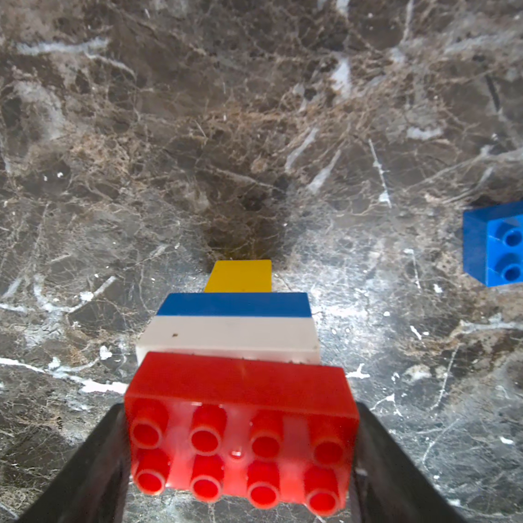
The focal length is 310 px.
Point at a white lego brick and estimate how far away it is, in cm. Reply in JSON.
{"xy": [278, 340], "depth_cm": 10.5}
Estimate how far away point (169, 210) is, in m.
0.172
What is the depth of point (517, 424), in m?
0.193
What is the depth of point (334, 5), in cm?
13.7
